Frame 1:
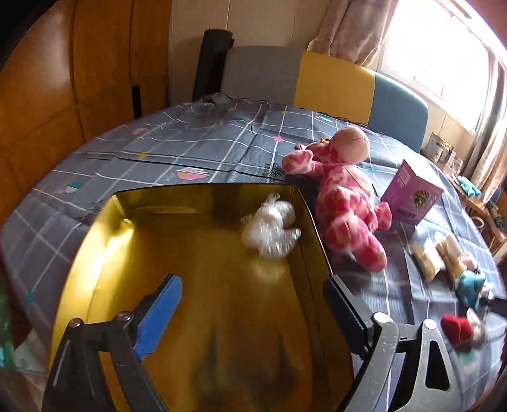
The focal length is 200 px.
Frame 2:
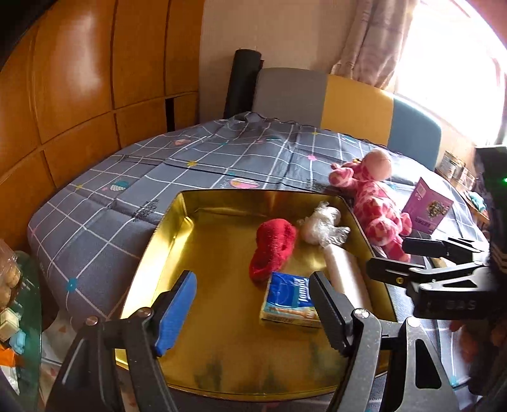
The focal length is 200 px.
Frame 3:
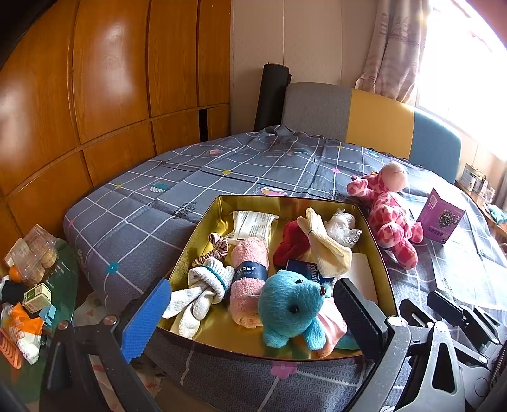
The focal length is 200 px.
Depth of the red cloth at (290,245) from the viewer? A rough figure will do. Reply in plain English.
The red cloth at (290,245) lies at roughly 286 millimetres from the camera.
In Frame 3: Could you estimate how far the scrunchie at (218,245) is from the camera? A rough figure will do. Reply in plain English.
The scrunchie at (218,245) appears at a camera distance of 276 millimetres.
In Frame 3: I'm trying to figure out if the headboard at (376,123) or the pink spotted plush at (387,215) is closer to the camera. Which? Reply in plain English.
Of the pink spotted plush at (387,215) and the headboard at (376,123), the one nearer the lens is the pink spotted plush.
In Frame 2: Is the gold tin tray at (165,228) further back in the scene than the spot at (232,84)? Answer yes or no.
no
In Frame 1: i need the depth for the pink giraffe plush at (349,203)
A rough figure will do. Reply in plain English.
The pink giraffe plush at (349,203) lies at roughly 213 millimetres from the camera.
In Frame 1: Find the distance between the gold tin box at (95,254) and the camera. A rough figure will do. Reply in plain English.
Relative to the camera, the gold tin box at (95,254) sits at a depth of 192 millimetres.
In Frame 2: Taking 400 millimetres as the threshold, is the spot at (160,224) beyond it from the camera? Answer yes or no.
no
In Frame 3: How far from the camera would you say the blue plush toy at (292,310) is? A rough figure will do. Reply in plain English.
The blue plush toy at (292,310) appears at a camera distance of 166 millimetres.
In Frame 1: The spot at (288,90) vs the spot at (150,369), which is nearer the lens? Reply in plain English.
Comparing the spot at (288,90) and the spot at (150,369), the smaller distance from the camera belongs to the spot at (150,369).
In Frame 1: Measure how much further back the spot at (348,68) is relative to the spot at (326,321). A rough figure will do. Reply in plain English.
The extra depth of the spot at (348,68) over the spot at (326,321) is 459 millimetres.
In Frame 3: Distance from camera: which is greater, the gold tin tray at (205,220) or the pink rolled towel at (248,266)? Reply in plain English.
Looking at the gold tin tray at (205,220) and the pink rolled towel at (248,266), the one further back is the gold tin tray.
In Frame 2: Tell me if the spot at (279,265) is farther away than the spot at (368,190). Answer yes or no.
no
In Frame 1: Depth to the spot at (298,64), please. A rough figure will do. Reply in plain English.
The depth of the spot at (298,64) is 670 millimetres.
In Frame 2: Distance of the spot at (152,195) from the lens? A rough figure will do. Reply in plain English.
The estimated depth of the spot at (152,195) from the camera is 382 millimetres.
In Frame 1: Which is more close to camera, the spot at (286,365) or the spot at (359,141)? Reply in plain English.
Of the spot at (286,365) and the spot at (359,141), the shallower in depth is the spot at (286,365).
